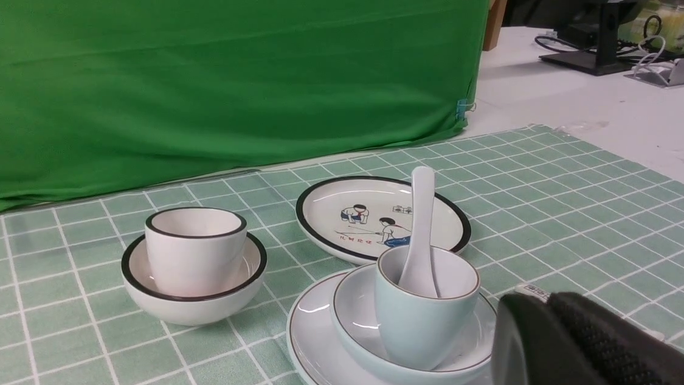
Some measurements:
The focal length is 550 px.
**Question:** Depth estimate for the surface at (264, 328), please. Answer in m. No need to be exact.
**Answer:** Depth: 0.45 m.

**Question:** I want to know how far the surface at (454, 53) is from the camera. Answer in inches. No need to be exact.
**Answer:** Roughly 34 in from the viewpoint.

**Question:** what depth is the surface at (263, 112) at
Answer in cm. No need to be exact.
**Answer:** Looks like 71 cm.

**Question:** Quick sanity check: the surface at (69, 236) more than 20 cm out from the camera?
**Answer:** Yes.

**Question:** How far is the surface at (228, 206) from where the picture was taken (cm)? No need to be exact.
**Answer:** Maybe 62 cm.

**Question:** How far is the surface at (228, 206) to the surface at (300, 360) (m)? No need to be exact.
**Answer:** It's about 0.26 m.

